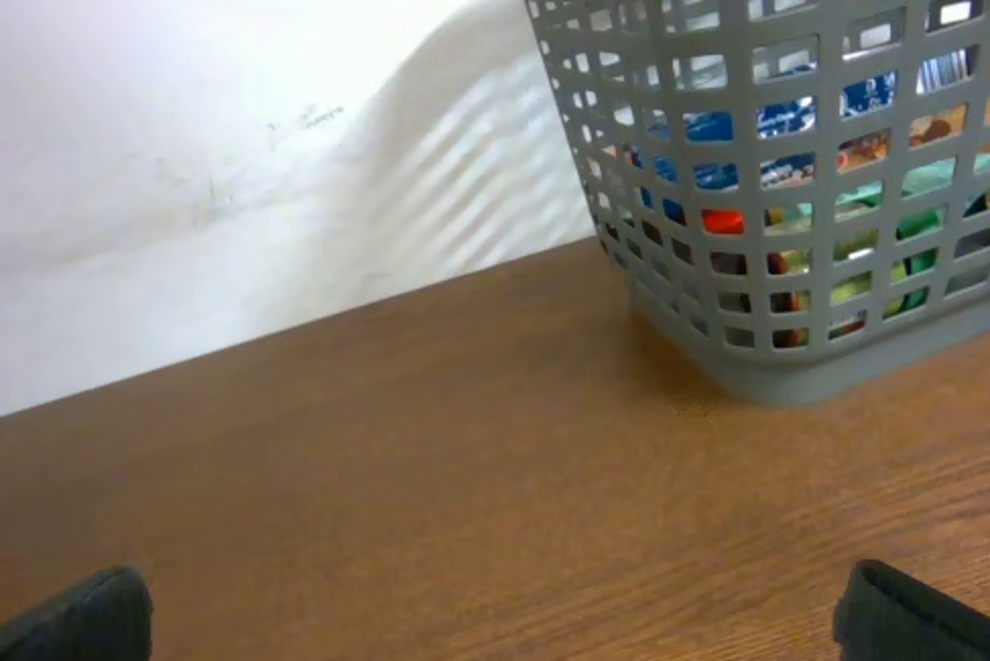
Along the camera's viewing axis, the basket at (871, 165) is 275mm out.
The basket is positioned to the gripper's right.
